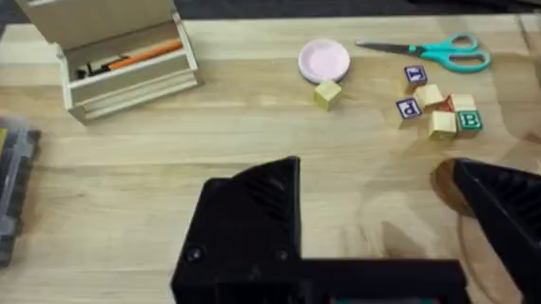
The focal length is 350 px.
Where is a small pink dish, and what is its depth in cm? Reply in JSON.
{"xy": [324, 59], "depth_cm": 55.9}
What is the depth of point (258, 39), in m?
0.593
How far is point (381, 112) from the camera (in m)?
0.519
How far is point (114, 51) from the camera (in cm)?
55.8
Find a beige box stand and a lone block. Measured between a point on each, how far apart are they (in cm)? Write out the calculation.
Beige box stand: at (103, 38), depth ≈ 53.6 cm
Lone block: at (327, 92), depth ≈ 49.9 cm
Offset in the image plane ≈ 35.6 cm
Depth offset = 53.6 - 49.9 = 3.7 cm
Distance = sqrt(offset in the image plane^2 + depth offset^2) = sqrt(35.6^2 + 3.7^2) = 35.8 cm
